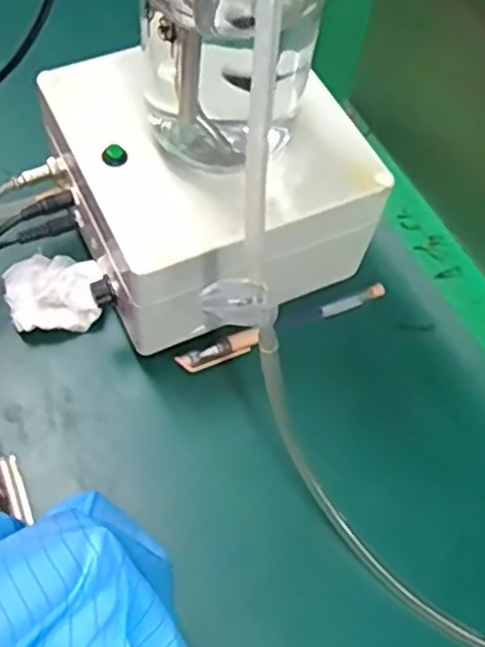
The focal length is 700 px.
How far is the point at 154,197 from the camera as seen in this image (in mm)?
377

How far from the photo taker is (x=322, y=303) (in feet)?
1.535

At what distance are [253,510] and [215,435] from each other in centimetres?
4.9

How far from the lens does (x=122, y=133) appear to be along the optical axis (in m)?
0.393

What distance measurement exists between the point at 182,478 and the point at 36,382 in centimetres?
11.0

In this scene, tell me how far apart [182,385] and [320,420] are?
0.288ft

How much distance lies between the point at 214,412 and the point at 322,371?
7.5cm

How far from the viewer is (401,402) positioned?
0.445 metres

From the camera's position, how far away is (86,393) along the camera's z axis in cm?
42.6

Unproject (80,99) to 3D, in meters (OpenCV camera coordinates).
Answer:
(-0.095, -0.130, 0.402)

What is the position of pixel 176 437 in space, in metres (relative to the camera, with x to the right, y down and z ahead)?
(-0.040, 0.069, 0.419)

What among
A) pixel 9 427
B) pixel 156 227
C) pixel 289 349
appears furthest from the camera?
pixel 289 349

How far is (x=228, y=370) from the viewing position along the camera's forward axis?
1.448ft

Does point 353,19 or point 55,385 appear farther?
point 353,19

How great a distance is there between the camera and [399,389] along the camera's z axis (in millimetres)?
449

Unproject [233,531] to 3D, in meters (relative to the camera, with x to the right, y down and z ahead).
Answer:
(-0.006, 0.121, 0.403)

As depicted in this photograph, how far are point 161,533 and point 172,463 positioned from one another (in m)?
0.041

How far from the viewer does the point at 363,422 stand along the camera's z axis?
436 millimetres

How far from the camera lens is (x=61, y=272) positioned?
0.438 meters

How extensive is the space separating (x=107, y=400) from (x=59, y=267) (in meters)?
0.094

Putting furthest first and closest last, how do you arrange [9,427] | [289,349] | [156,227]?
[289,349] > [9,427] > [156,227]

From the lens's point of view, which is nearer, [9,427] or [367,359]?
[9,427]
